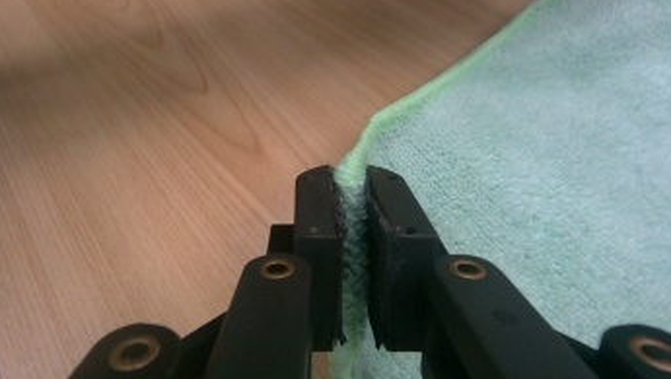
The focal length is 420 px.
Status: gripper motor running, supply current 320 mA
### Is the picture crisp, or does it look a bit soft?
It looks a bit soft and grainy, with fine details slightly blurred.

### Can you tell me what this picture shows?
A black two-jawed gripper is pinching the edge of a pale blue-green cloth with a brighter green border, over a wood-grain surface.

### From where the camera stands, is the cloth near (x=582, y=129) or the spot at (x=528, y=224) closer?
The spot at (x=528, y=224).

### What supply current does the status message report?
320 mA

